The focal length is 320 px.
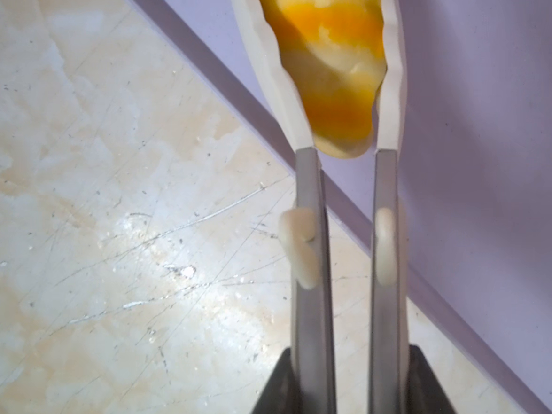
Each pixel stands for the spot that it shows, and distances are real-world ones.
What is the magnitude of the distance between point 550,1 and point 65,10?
0.765 feet

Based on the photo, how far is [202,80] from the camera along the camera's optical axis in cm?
16.3

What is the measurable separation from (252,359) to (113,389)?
0.07 metres

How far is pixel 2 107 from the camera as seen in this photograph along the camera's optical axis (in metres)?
0.18

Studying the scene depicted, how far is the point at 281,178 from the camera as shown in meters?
0.16

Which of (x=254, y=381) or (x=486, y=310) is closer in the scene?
(x=486, y=310)

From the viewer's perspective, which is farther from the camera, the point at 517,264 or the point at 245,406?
the point at 245,406

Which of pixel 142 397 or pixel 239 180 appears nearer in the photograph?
pixel 239 180

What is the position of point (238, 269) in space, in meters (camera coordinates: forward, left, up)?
(0.174, 0.017, -0.030)

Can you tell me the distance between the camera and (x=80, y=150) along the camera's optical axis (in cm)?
17.8

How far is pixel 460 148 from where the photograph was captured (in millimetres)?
143

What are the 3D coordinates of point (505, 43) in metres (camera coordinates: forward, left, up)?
(0.133, -0.113, 0.076)

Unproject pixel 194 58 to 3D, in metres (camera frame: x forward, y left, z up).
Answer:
(0.158, 0.036, 0.065)

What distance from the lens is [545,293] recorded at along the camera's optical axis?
0.15 meters

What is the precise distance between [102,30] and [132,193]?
0.07 metres

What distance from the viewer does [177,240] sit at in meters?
0.18

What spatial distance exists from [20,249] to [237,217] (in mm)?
107

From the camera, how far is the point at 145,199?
0.18m

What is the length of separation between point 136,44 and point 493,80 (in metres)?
0.17

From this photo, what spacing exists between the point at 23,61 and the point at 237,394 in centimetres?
18.6

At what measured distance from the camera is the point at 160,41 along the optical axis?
0.539ft
